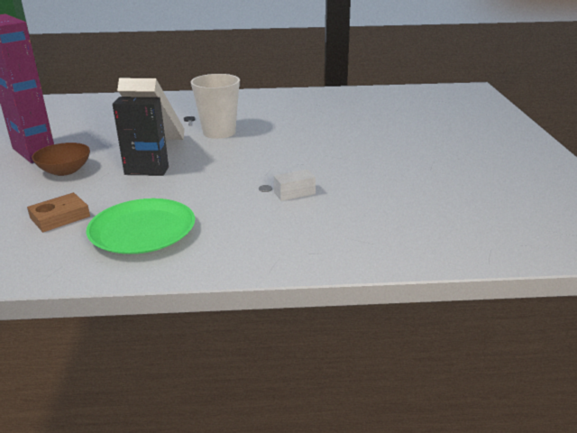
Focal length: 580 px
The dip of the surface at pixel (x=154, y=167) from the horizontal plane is 90 degrees.
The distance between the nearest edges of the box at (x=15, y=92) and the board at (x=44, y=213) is 18.0 cm.
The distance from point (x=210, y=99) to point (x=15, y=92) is 30.2 cm.
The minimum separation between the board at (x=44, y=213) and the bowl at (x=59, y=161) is 8.0 cm.
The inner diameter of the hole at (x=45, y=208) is 2.5 cm.
